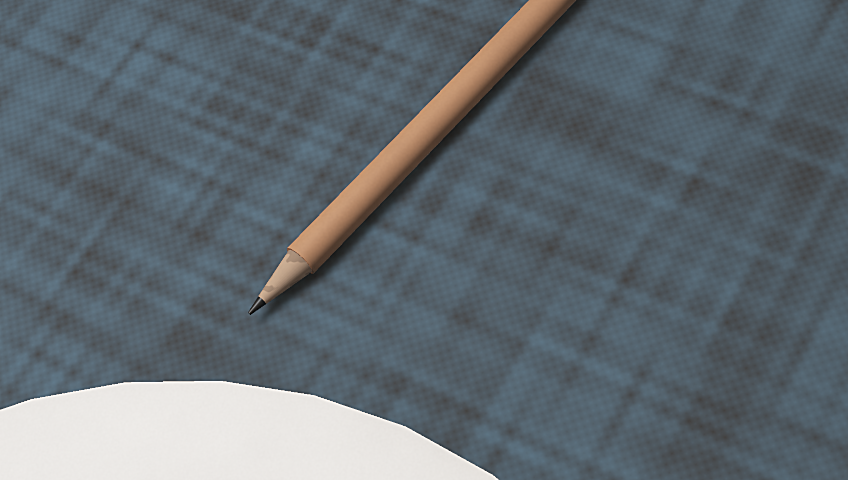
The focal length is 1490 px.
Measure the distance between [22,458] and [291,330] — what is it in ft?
0.218

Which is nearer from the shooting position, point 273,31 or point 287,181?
point 287,181

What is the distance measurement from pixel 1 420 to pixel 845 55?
21.5cm

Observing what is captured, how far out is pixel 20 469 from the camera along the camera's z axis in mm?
326

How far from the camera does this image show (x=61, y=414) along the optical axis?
33.0 centimetres

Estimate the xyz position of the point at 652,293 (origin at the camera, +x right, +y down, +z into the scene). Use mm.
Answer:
(52, 12, 336)

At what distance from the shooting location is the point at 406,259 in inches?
13.85

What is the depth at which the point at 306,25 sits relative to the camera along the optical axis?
0.394 metres

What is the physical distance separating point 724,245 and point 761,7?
0.228ft

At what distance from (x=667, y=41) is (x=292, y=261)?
0.358 ft

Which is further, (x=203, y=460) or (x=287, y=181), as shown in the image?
(x=287, y=181)

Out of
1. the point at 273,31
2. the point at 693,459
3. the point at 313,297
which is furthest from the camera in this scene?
the point at 273,31

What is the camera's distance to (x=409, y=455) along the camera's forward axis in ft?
1.021

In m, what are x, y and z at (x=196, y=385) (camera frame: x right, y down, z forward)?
(-0.050, 0.032, 0.328)

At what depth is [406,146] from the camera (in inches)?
14.10

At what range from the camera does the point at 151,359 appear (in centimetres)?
34.9

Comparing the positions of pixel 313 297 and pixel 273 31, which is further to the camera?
pixel 273 31

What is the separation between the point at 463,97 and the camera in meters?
0.364

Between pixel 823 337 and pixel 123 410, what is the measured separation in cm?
15.4

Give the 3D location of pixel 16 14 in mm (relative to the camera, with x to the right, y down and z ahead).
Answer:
(-113, -63, 413)

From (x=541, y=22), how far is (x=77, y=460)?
0.154m

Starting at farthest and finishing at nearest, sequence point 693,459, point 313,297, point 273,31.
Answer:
point 273,31 → point 313,297 → point 693,459

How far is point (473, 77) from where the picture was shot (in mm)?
365
